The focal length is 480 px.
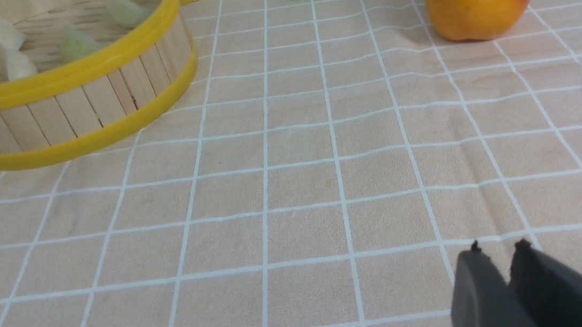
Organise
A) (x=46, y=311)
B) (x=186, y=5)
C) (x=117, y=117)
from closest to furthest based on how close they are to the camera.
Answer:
1. (x=46, y=311)
2. (x=117, y=117)
3. (x=186, y=5)

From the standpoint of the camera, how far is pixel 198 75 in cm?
42.4

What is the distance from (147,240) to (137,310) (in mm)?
47

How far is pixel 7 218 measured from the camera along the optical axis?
0.329m

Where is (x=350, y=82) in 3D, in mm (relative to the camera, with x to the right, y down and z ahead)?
(47, -65, 384)

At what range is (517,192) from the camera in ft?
0.912

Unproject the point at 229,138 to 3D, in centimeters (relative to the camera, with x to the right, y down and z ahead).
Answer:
(-4.4, -1.8, 35.4)

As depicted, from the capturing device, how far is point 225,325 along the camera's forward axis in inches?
9.70

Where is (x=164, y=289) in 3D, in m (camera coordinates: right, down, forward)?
(-0.069, 0.069, 0.268)

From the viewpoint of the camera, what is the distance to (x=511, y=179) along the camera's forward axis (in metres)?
0.287

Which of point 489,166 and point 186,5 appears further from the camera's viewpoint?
point 186,5

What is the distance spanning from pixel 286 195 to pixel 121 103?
147 millimetres

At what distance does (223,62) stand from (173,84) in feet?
0.198

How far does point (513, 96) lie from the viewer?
341mm

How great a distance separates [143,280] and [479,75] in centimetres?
27.6

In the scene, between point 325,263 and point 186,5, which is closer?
point 325,263

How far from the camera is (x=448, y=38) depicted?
40.5cm

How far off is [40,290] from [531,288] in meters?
0.271

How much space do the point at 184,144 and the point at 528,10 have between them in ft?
1.031

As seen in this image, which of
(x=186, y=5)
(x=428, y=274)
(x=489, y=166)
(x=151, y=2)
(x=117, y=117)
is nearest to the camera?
(x=428, y=274)

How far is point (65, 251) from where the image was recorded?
11.79 inches

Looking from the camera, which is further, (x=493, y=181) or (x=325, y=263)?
(x=493, y=181)

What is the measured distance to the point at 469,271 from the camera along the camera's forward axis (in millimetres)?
97
